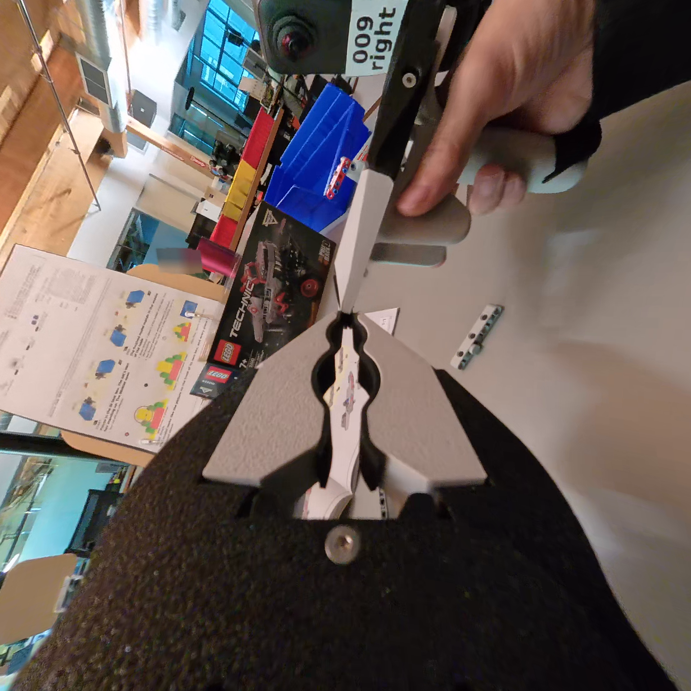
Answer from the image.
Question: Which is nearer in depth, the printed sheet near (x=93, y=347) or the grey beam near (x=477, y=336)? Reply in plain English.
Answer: The grey beam is nearer.

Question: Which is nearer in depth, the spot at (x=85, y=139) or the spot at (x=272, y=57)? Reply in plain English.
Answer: The spot at (x=272, y=57) is nearer.

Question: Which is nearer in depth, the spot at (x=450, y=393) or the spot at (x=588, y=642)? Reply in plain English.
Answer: The spot at (x=588, y=642) is nearer.

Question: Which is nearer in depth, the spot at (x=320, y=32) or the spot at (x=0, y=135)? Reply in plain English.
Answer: The spot at (x=320, y=32) is nearer.

